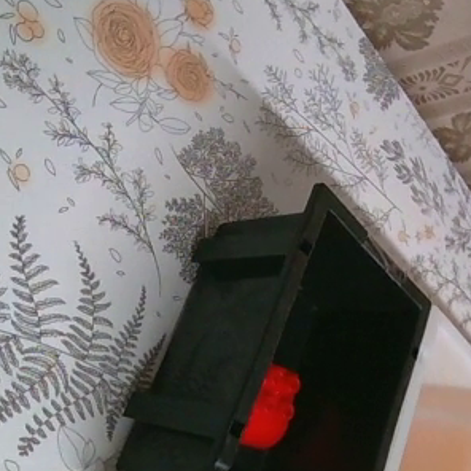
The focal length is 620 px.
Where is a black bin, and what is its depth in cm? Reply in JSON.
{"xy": [357, 331], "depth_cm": 38.0}
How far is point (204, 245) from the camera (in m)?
0.336
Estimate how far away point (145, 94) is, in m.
0.318
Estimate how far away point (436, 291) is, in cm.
52.8
